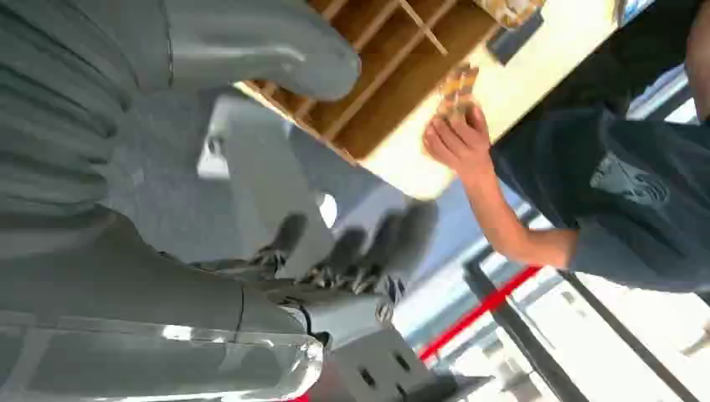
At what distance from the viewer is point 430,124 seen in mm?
498

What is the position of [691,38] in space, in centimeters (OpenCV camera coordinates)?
(65.7, -32.3, 70.3)

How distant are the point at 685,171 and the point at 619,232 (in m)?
0.183

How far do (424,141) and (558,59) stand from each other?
0.249 m

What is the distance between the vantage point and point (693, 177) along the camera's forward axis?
24.58 inches

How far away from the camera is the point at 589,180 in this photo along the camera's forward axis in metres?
0.684

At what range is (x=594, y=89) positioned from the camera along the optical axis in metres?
0.795

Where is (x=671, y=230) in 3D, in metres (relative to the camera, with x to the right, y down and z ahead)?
(0.505, 0.044, 0.574)

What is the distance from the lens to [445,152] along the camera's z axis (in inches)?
20.28

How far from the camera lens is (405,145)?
1.689 feet

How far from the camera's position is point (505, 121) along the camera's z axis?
0.607 metres

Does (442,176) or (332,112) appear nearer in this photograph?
(332,112)

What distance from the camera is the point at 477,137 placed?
19.71 inches

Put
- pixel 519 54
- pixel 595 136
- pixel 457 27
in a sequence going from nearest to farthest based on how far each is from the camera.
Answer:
pixel 457 27 → pixel 519 54 → pixel 595 136

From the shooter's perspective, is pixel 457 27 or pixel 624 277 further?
pixel 624 277

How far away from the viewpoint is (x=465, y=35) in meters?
0.233

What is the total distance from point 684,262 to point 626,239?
78 millimetres

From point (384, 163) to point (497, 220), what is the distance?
233mm

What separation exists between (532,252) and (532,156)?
0.262m

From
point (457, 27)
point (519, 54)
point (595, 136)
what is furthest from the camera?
point (595, 136)

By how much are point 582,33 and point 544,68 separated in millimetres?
68

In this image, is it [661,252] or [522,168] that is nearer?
[661,252]

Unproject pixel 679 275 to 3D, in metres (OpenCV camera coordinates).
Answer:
(0.494, 0.111, 0.547)
